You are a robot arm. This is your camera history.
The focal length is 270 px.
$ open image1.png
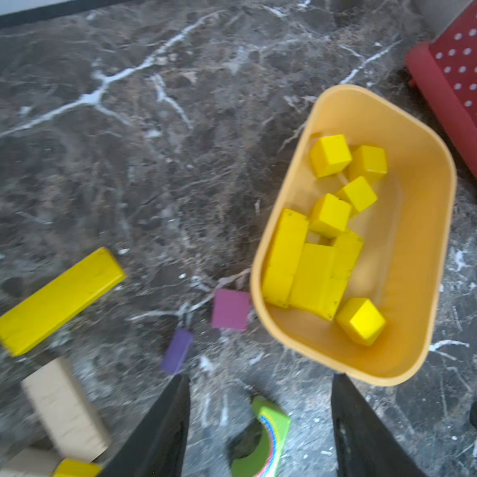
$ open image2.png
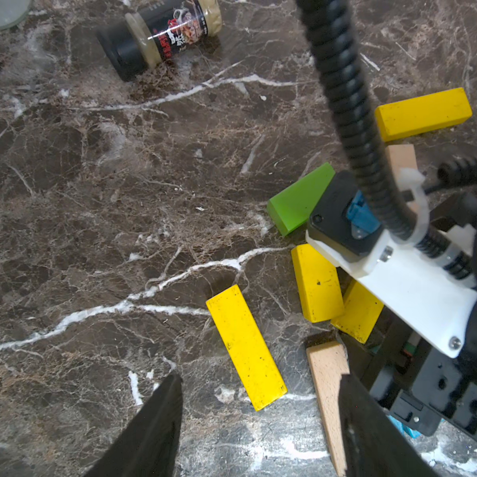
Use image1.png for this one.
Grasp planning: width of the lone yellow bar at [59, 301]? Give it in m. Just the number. 0.032
